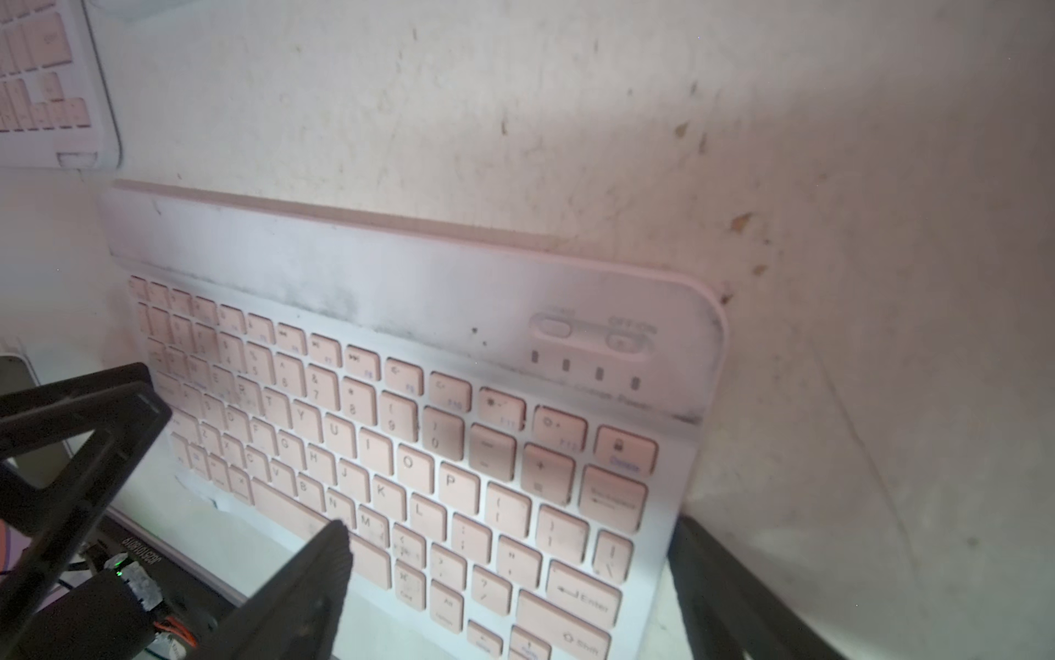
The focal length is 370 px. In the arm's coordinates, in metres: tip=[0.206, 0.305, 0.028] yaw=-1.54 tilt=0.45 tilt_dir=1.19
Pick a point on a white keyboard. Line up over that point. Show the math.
White keyboard: at (463, 397)
Going straight down, the gripper lands at: (535, 496)
Gap right in the picture ≈ -0.023 m
Gap up in the picture ≈ 0.026 m
Picture right, in the arm's axes = (cos(yaw), sin(yaw)) = (cos(-1.54), sin(-1.54)) = (0.031, -1.000)
Picture up, in the arm's axes = (-sin(yaw), cos(yaw)) = (1.000, 0.031)
Move = gap right × picture right + gap up × picture up = -0.023 × (0.031, -1.000) + 0.026 × (1.000, 0.031) = (0.025, 0.024) m
Goal = tip + move = (0.206, 0.305) + (0.025, 0.024) = (0.231, 0.329) m
Length of the move = √(0.025² + 0.024²) = 0.035 m
Lined up to begin with (within 0.02 m)? 0.035 ≥ 0.02, so no
